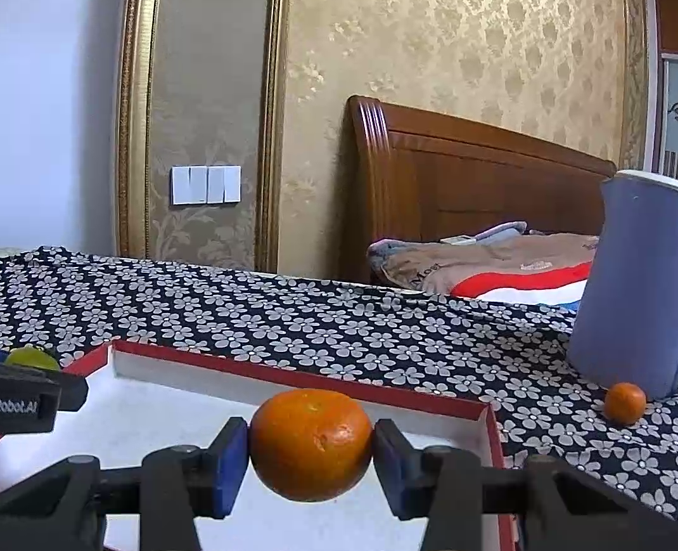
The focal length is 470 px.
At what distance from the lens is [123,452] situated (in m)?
0.288

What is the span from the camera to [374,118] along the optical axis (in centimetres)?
130.0

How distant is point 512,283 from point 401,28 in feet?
2.815

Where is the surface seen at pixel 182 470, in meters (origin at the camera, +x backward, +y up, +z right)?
(-0.083, -0.038, -0.030)

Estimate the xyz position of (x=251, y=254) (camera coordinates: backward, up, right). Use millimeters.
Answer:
(-1214, 56, -227)

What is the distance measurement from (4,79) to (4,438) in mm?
960

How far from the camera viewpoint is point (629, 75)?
7.300 ft

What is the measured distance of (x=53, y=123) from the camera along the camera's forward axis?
3.008ft

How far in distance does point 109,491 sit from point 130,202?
1.026 m

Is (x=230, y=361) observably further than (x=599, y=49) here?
No

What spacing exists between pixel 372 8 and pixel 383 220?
2.172ft

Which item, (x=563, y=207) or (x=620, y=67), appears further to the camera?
(x=620, y=67)

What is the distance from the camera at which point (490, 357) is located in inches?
19.66

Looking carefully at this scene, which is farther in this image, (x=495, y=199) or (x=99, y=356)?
(x=495, y=199)

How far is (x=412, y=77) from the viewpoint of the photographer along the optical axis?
4.673 ft

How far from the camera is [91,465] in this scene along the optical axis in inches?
3.08

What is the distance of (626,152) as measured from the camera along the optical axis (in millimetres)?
2369

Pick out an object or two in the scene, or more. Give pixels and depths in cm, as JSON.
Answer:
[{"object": "orange", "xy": [311, 444], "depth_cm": 12.1}]
